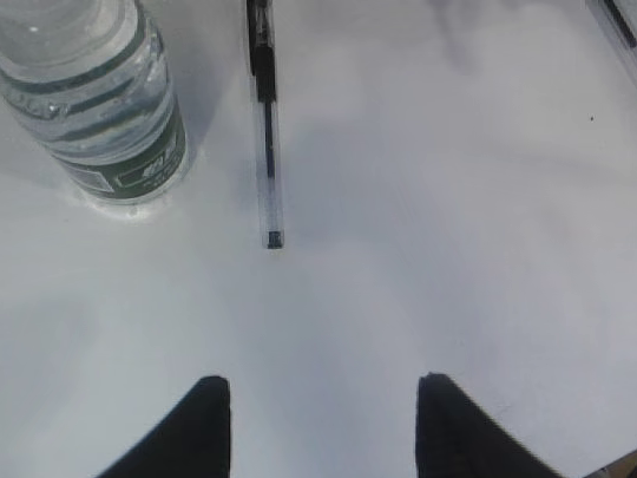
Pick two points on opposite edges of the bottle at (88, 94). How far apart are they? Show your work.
True size: about 5.5 cm
Edges: (14, 112), (170, 76)
Size in the image = sqrt((170 - 14)^2 + (112 - 76)^2) = 160 px
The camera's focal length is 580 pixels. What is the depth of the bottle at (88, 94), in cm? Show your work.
Distance = focal length * true size / size in the image = 580 * 5.5 / 160 = 19.9 cm
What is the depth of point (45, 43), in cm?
16.8
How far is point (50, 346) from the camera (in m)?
0.292
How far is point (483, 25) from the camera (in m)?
0.356
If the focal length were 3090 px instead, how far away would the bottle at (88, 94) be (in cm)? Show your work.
Distance = focal length * true size / size in the image = 3090 * 5.5 / 160 = 106.2 cm
